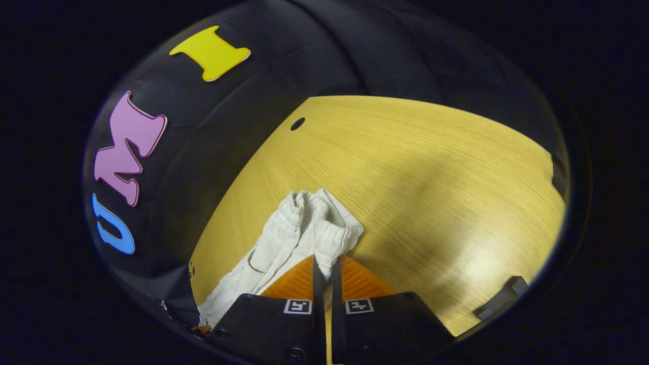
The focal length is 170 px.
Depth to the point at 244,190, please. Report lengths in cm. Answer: 38.6 cm
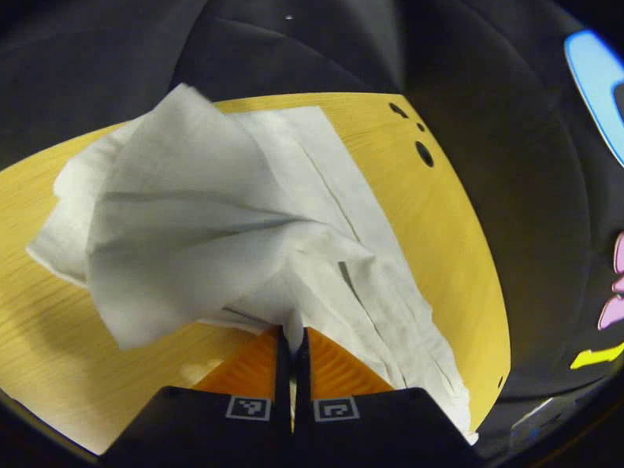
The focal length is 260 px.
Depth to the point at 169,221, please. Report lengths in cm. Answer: 12.2 cm
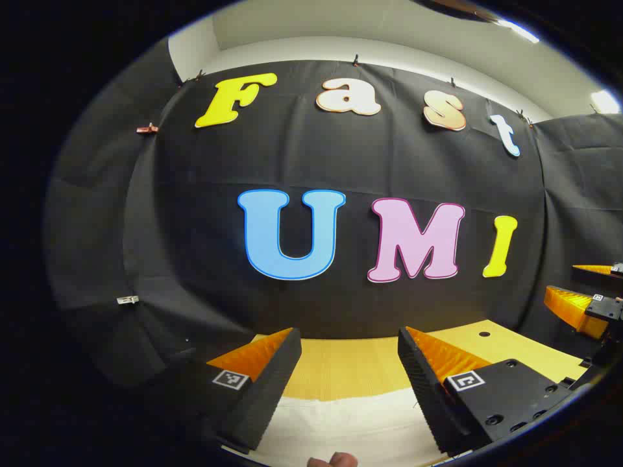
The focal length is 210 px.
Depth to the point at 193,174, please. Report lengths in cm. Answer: 50.9 cm
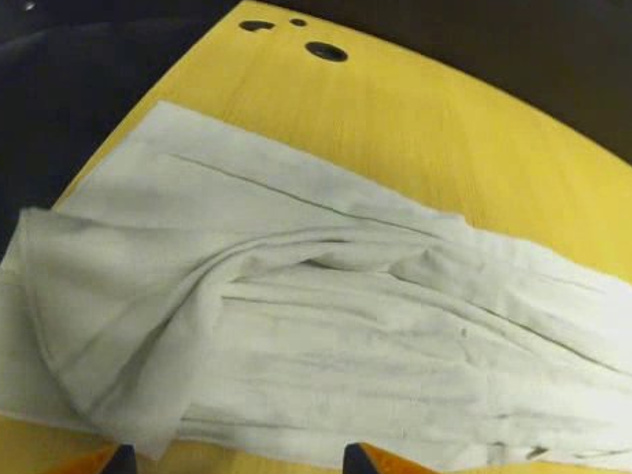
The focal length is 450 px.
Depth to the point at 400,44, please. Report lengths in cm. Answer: 58.3 cm
